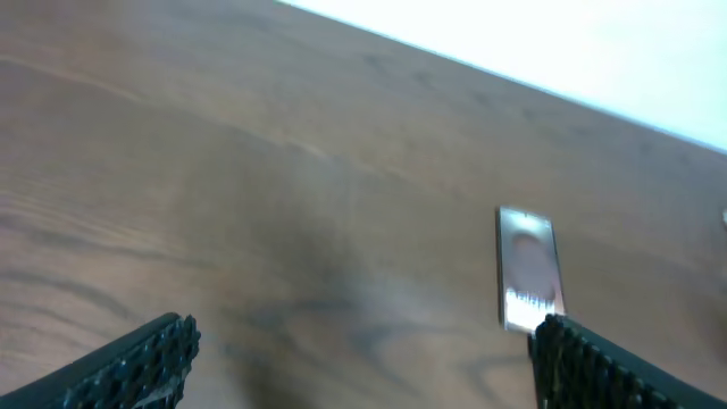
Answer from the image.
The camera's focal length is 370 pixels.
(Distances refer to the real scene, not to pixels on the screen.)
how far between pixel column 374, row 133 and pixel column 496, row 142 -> Around 20.1 centimeters
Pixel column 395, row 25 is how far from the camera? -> Around 67.2 centimeters
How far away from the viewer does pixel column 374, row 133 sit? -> Around 51.7 centimeters
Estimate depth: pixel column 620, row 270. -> Around 47.8 centimeters
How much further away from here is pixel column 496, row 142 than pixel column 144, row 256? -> Around 23.5 centimeters
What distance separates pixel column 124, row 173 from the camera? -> Around 38.4 centimeters
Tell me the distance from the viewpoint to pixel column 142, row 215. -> Around 36.2 centimeters
